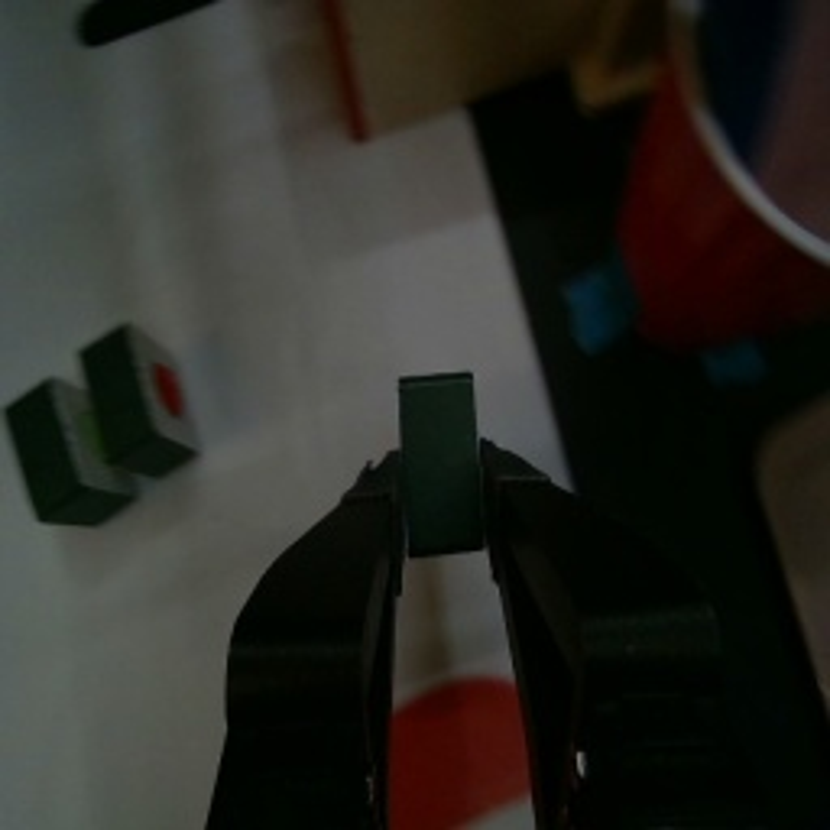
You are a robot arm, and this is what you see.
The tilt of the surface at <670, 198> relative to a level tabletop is 78°.
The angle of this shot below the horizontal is 78°.
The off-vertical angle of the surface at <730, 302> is 8°.
